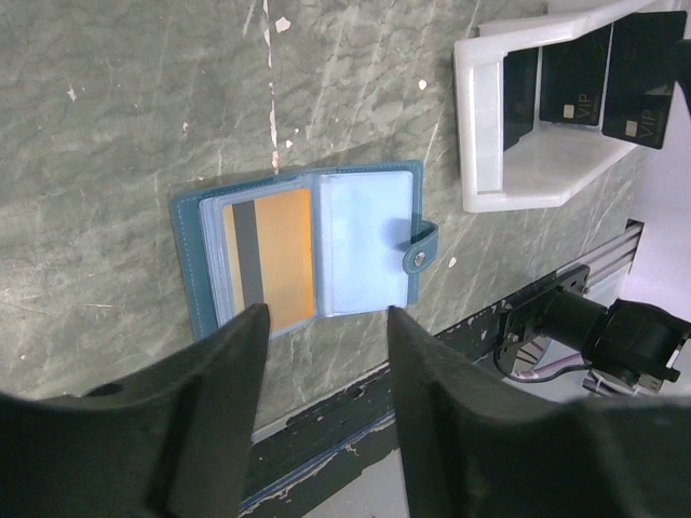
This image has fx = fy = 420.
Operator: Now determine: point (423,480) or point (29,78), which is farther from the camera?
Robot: point (29,78)
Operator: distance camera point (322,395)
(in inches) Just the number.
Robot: 13.1
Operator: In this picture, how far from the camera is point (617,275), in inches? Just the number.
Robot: 27.2
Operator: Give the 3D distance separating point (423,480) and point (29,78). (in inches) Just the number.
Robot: 7.7
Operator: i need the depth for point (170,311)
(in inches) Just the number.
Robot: 9.1
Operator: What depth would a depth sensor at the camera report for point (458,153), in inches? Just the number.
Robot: 13.3
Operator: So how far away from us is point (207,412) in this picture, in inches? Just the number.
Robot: 3.5
